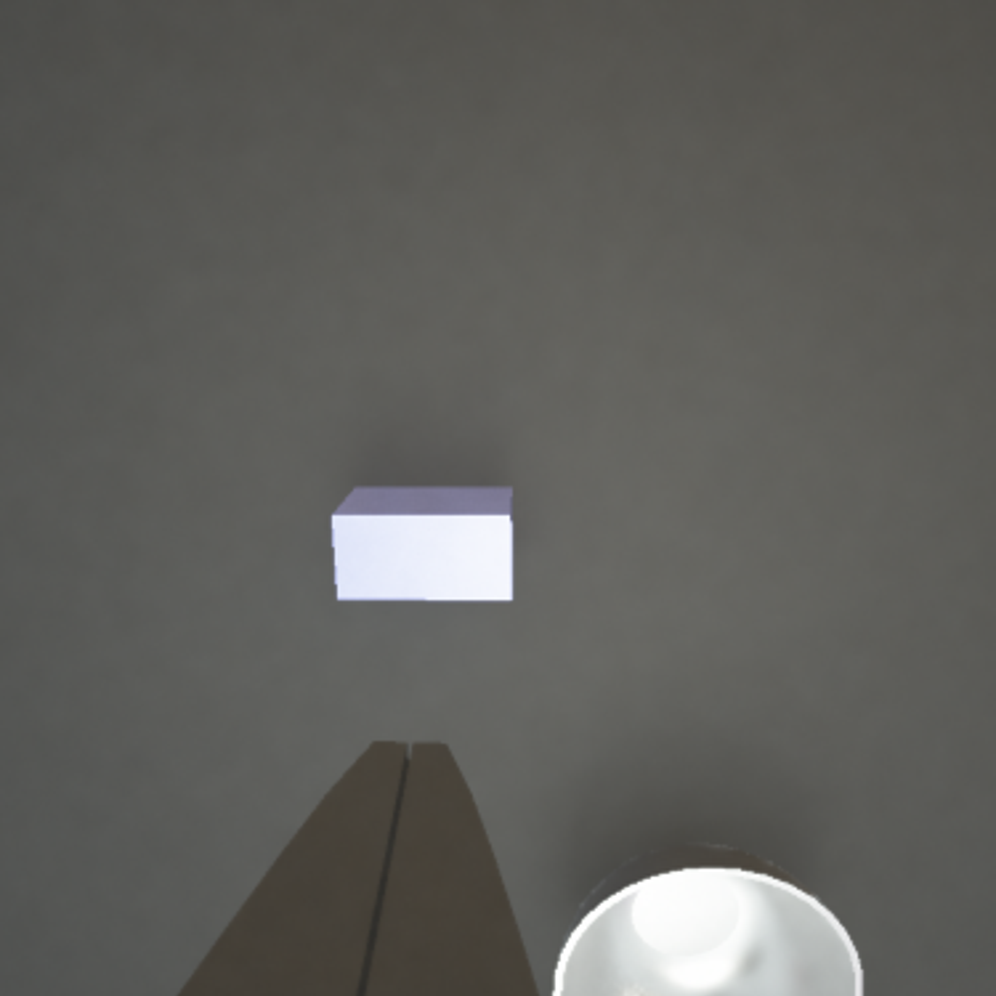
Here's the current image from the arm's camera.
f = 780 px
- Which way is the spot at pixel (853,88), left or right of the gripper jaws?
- Right
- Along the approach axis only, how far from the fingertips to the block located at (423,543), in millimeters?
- Approximately 198 millimeters
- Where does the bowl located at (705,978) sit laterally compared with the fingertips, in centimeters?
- 12.1 centimeters to the right
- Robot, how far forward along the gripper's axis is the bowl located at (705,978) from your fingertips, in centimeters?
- Approximately 22.5 centimeters
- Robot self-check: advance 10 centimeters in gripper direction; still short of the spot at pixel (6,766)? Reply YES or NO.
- YES
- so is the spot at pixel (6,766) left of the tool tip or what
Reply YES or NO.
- YES
